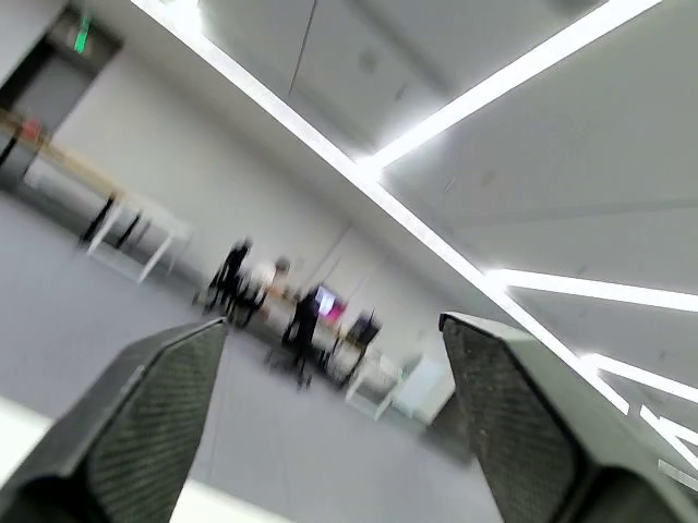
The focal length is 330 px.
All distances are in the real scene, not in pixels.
the spot at x=658, y=131 / the spot at x=149, y=369 distance - 259.5 centimeters
the spot at x=149, y=369 distance from viewpoint - 6.7 centimeters
camera depth of the spot at x=624, y=85 - 168.4 centimeters
estimated 3D distance, the spot at x=168, y=412 to the spot at x=624, y=85 - 244.2 centimeters
the spot at x=639, y=64 ↔ the spot at x=190, y=422 distance - 237.2 centimeters
less depth (the spot at x=658, y=131 vs the spot at x=188, y=410) - the spot at x=188, y=410
depth to the spot at x=190, y=422 - 8.1 centimeters
distance from camera to the spot at x=168, y=412 - 7.2 centimeters
